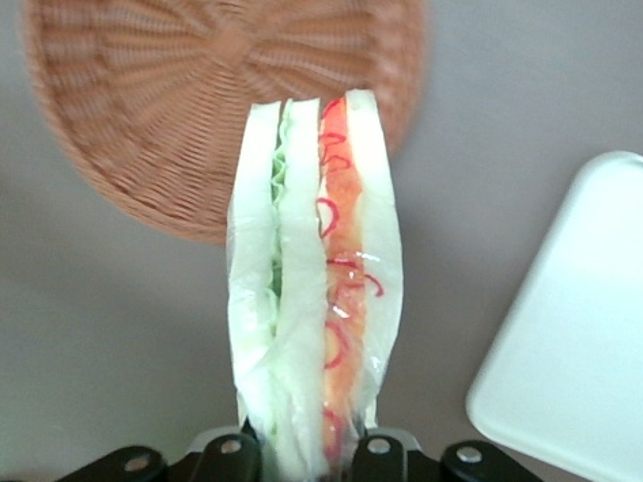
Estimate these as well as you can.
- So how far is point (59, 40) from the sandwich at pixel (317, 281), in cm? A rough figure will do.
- Best guess: 36 centimetres.
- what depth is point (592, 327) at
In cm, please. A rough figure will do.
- Depth: 42 centimetres.
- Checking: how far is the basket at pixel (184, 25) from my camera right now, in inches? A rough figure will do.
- Depth: 16 inches.
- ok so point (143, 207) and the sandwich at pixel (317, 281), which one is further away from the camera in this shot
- Point (143, 207), I'd say.
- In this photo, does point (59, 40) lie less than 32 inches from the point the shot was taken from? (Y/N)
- Y
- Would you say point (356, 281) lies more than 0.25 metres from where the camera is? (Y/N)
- N
